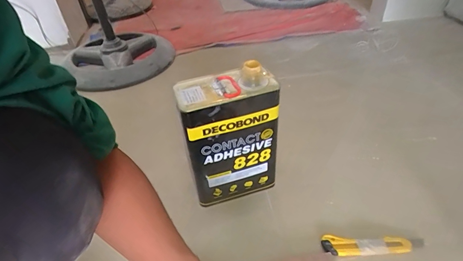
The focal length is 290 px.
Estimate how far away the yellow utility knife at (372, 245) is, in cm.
50.0
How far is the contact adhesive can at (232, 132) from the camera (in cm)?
54.0
